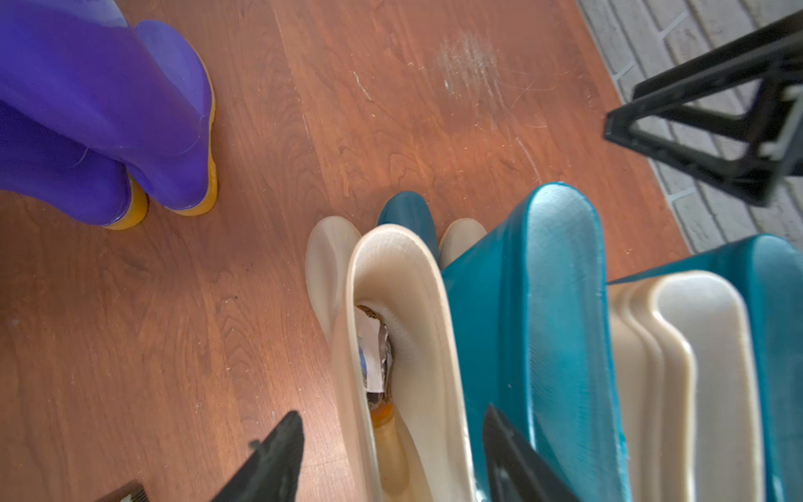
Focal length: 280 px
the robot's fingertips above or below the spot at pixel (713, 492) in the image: above
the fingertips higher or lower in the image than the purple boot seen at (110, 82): lower
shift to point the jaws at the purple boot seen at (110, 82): left: 0.188 m / up: 0.102 m
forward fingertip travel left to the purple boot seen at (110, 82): 0.153 m
